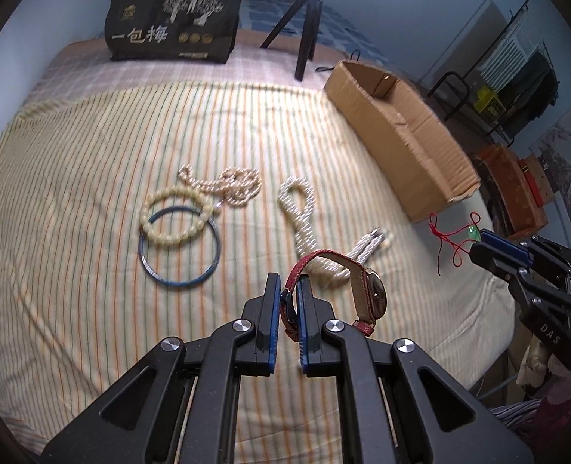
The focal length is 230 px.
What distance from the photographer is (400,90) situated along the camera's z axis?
13.43 inches

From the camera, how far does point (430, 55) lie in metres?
1.27

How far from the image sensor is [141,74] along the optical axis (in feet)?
0.76

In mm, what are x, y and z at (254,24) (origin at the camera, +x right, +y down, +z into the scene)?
(-86, -565, 437)

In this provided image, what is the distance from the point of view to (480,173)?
1.23 metres

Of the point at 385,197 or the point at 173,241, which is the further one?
the point at 385,197

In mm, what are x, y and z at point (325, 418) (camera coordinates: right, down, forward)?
(35, 167, 153)

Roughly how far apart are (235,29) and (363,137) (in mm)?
267

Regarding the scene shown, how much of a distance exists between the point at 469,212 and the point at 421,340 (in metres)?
0.28

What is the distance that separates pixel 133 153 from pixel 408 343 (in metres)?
0.26

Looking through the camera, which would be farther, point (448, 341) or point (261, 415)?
point (448, 341)

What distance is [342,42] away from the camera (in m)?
0.55

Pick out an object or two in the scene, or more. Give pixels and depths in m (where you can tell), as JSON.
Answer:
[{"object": "tripod", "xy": [304, 31], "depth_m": 0.273}, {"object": "yellow bead bracelet", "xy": [177, 218]}, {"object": "blue bangle", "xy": [181, 248]}, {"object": "pearl necklace", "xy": [230, 186]}, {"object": "black printed bag", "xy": [173, 24]}, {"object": "wristwatch", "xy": [372, 297], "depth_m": 0.121}]

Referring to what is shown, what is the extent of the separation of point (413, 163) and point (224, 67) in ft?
1.01

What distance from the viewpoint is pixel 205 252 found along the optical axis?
18.1cm

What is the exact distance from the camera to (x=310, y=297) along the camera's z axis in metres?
0.10

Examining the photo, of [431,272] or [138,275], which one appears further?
[431,272]

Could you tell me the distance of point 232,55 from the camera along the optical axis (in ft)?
1.01
